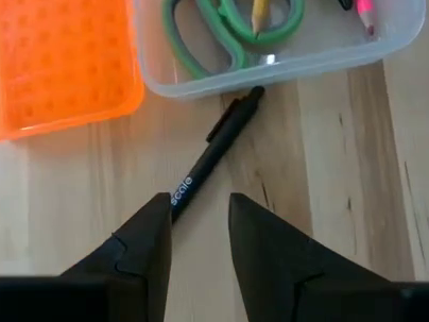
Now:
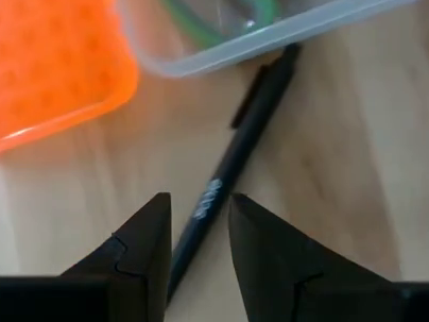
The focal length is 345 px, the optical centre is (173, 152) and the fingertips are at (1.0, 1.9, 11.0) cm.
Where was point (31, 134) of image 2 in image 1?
[56, 125]
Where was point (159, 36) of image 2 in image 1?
[163, 66]
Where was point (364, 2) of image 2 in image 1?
[315, 62]
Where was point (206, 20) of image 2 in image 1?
[199, 60]
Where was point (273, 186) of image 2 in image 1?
[231, 188]
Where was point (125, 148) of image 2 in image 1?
[126, 145]
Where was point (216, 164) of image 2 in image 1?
[191, 166]
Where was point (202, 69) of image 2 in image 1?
[191, 93]
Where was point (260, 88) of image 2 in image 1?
[231, 115]
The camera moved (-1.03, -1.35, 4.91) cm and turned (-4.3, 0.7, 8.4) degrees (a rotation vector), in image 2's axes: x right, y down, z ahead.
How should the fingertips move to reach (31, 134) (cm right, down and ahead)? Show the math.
Same point in image 1: (56, 125)
Lens distortion: small
Corrected for the turn = (56, 125) rotated by (4.3, -0.7, -8.4) degrees = (46, 117)
Parallax in y = 117 - 134 = -17 px
Pixels from centre = 117 - 152 = -35 px
Depth = (focal length * move down - pixels from centre * move ahead) / parallax = (345 * (-1.35) - (-35) * 4.91) / (-17) = (-465.75 - (-171.85)) / (-17) = -293.9 / (-17) = 17.3 cm
Right of the camera = (x - centre x) * depth / focal length = (31 - 173) * 17.3 / 345 = -7.1 cm
Down from the camera = (y - centre y) * depth / focal length = (134 - 152) * 17.3 / 345 = -0.9 cm
From the fingertips = (right, down, depth) - fingertips = (-7.1, -0.9, 17.3) - (1.0, 1.9, 11.0) = (-8.1, -2.8, 6.3) cm
If I closed now, would that point be between the fingertips? no
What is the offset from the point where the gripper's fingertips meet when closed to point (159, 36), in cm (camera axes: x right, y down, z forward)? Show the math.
Same point in image 1: (163, 66)
Lens distortion: small
Corrected for the turn = (163, 66) rotated by (4.3, -0.7, -8.4) degrees = (144, 41)
Parallax in x = 144 - 159 = -15 px
Pixels from centre = 144 - 173 = -29 px
Depth = (focal length * move right - pixels from centre * move ahead) / parallax = (345 * (-1.03) - (-29) * 4.91) / (-15) = (-355.35 - (-142.39)) / (-15) = -212.96 / (-15) = 14.2 cm
Right of the camera = (x - centre x) * depth / focal length = (159 - 173) * 14.2 / 345 = -0.6 cm
Down from the camera = (y - centre y) * depth / focal length = (36 - 152) * 14.2 / 345 = -4.8 cm
From the fingertips = (right, down, depth) - fingertips = (-0.6, -4.8, 14.2) - (1.0, 1.9, 11.0) = (-1.6, -6.7, 3.2) cm
If I closed now, would that point be between the fingertips? no
